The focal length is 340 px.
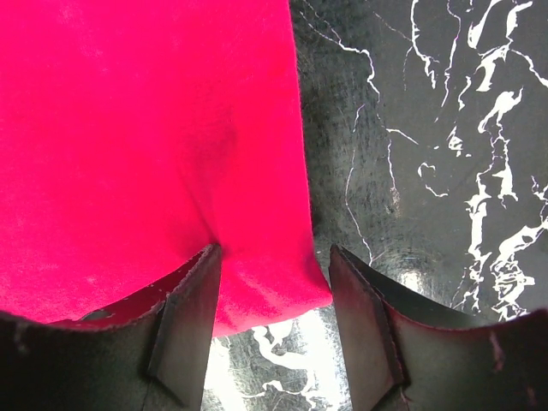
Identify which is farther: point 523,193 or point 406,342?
point 523,193

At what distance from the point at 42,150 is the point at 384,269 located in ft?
0.534

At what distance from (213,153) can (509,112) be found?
0.438 feet

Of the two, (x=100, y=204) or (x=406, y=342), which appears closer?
(x=406, y=342)

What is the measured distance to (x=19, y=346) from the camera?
0.039 m

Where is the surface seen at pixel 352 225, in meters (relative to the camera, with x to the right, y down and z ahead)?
(0.036, 0.008, 0.162)

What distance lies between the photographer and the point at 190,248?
15.0 cm

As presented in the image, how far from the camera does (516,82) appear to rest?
145mm

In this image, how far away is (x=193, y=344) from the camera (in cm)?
10.1

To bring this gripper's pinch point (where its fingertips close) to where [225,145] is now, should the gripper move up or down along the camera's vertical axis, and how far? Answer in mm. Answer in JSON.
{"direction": "up", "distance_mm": 45}

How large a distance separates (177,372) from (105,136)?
9.1cm

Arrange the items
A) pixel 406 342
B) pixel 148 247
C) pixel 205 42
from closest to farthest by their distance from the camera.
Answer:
pixel 406 342, pixel 205 42, pixel 148 247

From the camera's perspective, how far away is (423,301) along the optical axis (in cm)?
8.4

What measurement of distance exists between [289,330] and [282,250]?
5.5 cm

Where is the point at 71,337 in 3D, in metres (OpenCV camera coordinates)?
(-0.027, 0.017, 0.044)

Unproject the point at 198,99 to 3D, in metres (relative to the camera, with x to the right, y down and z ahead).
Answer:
(-0.030, -0.041, 0.126)

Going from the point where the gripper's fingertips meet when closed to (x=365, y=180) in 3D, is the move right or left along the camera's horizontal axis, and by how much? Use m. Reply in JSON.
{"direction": "right", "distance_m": 0.042}

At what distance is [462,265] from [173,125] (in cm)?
16.4

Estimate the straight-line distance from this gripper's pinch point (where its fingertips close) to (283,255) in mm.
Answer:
8

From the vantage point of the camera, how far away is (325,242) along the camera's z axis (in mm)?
163

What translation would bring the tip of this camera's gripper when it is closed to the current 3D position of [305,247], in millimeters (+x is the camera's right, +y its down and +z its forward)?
(15, -2, 7)

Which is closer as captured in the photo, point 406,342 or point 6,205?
point 406,342

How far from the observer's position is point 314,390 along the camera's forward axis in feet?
0.668

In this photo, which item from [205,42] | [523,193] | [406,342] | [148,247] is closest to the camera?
[406,342]

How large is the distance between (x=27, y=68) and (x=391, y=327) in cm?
14.0

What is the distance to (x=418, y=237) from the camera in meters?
0.170

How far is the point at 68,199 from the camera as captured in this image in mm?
135
